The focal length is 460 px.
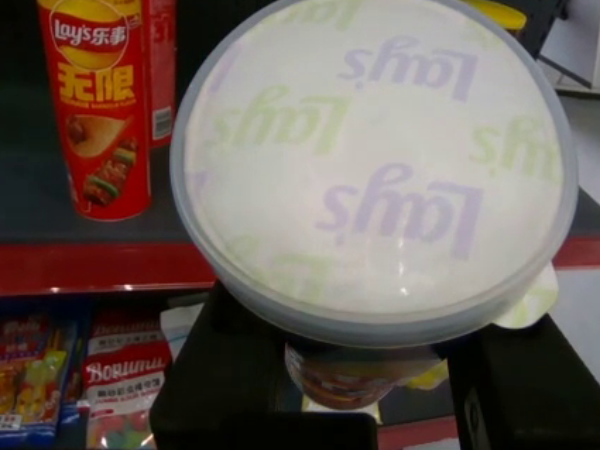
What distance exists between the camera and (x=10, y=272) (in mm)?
378

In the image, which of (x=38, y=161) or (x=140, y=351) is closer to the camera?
(x=38, y=161)

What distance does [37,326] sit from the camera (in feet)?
2.503

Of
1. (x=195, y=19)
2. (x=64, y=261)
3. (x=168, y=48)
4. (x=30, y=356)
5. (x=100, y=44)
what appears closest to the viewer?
(x=100, y=44)

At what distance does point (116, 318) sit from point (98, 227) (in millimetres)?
452

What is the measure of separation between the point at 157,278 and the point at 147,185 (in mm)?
83

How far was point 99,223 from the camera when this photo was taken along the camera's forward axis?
40.4 cm

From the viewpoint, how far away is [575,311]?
186.5 cm

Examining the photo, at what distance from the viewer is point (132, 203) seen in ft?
1.340

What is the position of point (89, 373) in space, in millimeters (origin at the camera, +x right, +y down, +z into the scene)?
(-314, 222, 717)

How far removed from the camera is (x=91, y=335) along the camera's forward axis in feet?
2.554

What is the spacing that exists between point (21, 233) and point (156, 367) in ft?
1.336

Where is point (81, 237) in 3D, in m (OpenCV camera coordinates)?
(-0.178, 0.011, 0.389)

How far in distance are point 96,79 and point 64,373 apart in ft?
1.807

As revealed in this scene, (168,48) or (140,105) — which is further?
(168,48)

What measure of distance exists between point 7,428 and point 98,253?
0.428 meters

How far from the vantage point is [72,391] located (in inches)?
28.11

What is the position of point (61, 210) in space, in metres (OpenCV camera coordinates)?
(-0.206, -0.012, 0.412)

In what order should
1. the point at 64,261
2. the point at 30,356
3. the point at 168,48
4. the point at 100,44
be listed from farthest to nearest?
the point at 30,356 > the point at 168,48 > the point at 64,261 > the point at 100,44

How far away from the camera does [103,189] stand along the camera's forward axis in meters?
0.387

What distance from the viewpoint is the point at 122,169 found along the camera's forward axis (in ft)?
1.253

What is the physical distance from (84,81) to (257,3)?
0.329m
